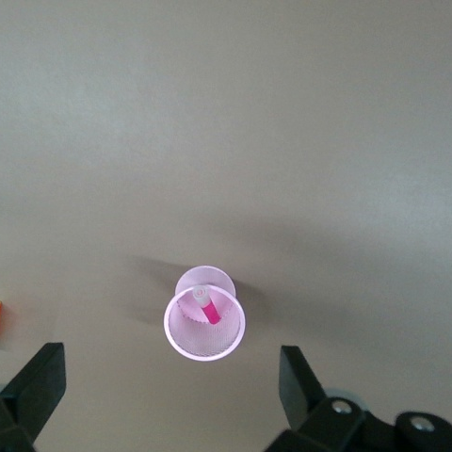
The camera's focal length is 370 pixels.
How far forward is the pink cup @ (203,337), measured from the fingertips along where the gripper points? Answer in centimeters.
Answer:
~28.8cm
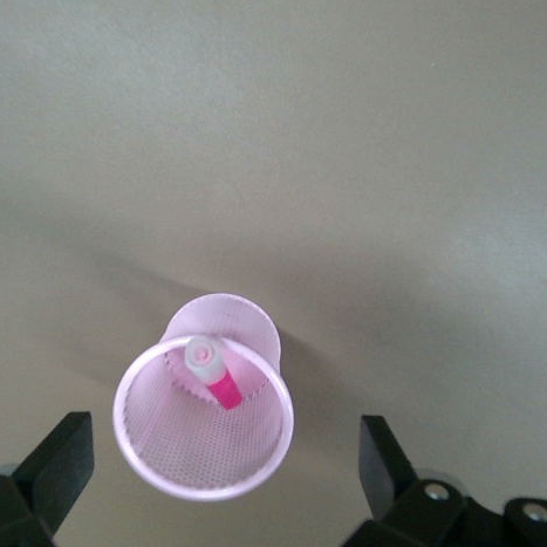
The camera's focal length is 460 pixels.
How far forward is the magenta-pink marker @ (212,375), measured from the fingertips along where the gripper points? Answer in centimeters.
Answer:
~5.4cm
